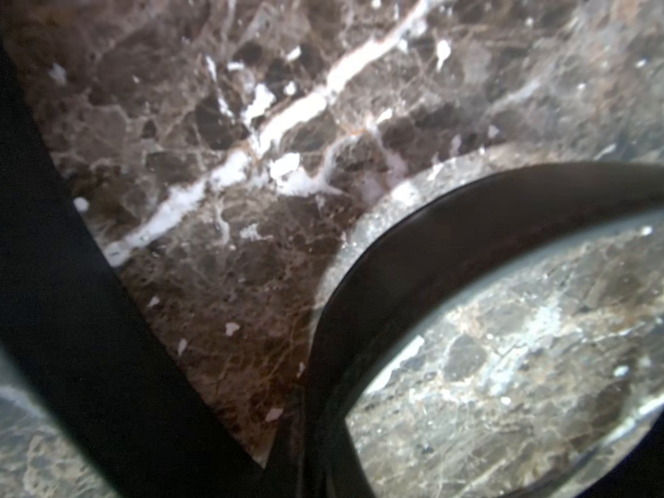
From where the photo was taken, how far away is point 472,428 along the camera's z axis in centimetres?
11.1

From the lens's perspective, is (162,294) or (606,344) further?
(606,344)

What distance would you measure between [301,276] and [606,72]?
4.27 inches

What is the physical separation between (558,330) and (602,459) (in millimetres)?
65

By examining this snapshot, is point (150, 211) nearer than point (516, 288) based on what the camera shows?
Yes

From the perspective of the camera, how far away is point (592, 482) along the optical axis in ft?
0.425

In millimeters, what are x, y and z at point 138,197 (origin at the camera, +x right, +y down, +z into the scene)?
(-53, -13, 72)

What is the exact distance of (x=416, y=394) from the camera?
103 mm

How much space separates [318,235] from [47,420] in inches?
3.87

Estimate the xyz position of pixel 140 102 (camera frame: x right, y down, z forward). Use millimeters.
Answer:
(-49, -35, 68)

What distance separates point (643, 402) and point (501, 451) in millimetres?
61

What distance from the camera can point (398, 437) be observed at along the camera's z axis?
10.6cm

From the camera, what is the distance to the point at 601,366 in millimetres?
116

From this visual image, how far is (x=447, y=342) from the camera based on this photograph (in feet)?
0.329

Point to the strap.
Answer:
(480, 206)

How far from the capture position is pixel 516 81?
0.278 ft

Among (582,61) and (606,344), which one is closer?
(582,61)

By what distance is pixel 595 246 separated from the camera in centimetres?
10.1
